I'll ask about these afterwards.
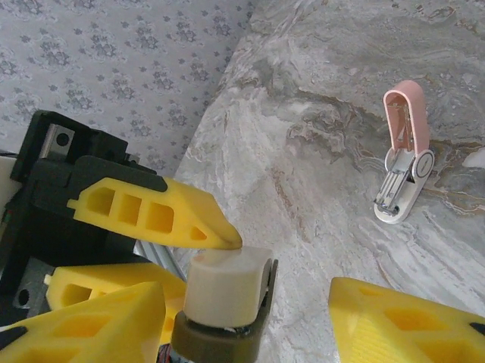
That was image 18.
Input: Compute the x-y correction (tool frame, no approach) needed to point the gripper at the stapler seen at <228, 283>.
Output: 0.5 cm to the left / 1.2 cm up
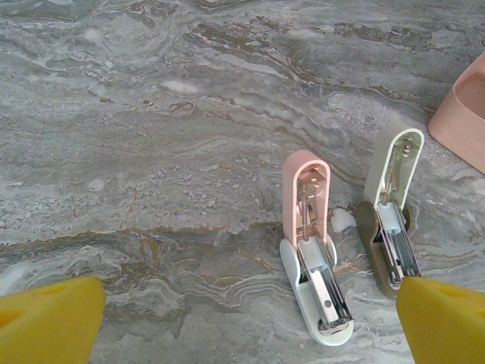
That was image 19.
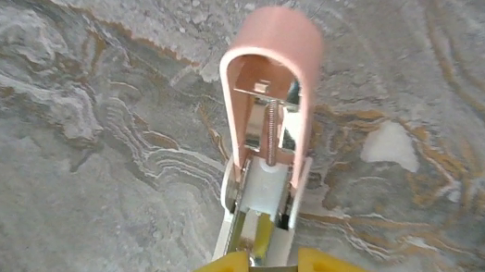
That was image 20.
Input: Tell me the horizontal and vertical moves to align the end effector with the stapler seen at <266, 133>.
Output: 0.2 cm to the left / 2.2 cm up
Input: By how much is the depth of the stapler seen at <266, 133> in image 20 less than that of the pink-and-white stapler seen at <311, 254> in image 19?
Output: 6.3 cm
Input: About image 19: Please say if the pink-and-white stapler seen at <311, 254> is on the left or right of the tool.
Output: right
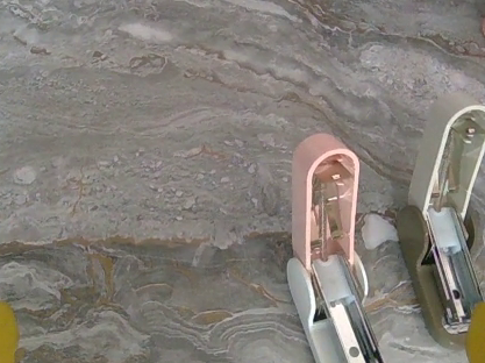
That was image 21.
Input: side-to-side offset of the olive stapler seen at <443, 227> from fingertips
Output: 9.5 cm to the right
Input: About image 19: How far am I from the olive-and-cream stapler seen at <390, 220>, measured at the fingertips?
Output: ~14.2 cm
